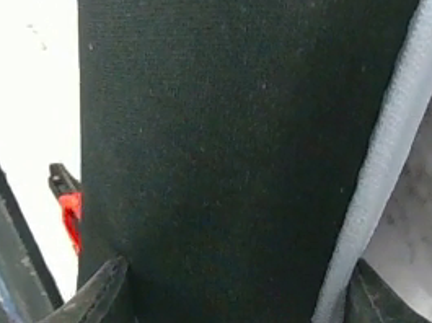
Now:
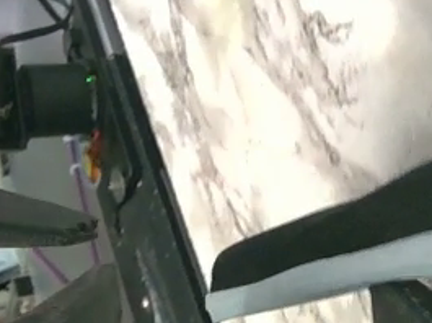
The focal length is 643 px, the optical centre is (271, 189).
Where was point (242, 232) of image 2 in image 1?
out of view
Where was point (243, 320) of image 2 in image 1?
out of view
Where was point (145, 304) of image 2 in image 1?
out of view
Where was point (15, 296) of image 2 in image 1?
out of view
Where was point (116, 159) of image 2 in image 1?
out of view
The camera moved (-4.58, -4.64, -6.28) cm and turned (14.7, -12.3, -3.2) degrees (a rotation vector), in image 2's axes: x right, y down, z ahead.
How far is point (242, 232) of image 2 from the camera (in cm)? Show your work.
Match in image 1: out of view, so can't triangulate
Depth ~ 37.9 cm
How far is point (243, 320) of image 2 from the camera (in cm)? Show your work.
Match in image 1: out of view, so can't triangulate
Depth ~ 39.0 cm
